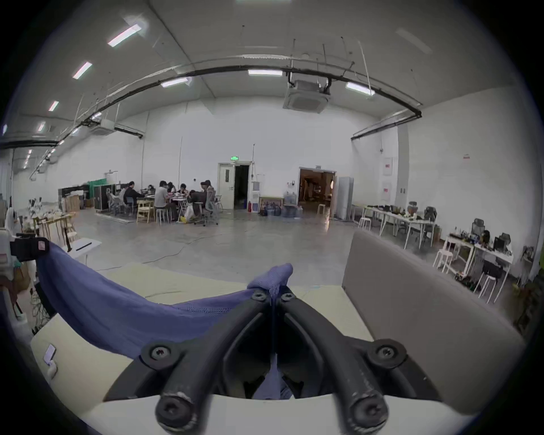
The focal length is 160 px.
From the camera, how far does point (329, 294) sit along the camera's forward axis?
105.0cm

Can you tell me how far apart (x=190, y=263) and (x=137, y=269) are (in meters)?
1.198

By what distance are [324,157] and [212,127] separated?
5113 millimetres

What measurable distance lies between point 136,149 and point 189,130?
11.077ft

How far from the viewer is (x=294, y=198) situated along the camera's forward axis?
21.275 ft

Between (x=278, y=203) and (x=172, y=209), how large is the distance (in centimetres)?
391.4

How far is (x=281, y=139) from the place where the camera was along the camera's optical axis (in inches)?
249.08

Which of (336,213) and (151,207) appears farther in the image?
(336,213)

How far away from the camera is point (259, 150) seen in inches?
252.09

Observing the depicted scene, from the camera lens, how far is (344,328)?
2.338 feet

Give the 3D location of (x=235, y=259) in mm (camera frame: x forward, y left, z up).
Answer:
(2589, 616, -697)

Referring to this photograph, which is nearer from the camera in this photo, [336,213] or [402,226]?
[402,226]

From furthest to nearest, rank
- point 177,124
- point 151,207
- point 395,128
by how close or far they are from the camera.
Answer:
point 177,124 → point 395,128 → point 151,207

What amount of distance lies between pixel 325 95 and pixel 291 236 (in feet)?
11.354

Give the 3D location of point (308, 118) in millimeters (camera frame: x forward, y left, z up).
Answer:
(6120, -1622, 4369)

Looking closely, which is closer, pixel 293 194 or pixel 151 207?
pixel 151 207

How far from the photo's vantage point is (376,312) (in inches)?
25.11

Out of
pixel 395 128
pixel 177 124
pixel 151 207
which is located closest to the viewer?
pixel 151 207

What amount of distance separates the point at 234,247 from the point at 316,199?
5.682 m

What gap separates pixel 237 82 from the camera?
4.708m

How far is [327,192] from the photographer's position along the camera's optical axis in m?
7.411

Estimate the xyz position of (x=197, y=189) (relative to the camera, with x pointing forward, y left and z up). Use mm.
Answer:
(6646, 3320, 1279)

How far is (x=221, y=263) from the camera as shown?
2.402 metres
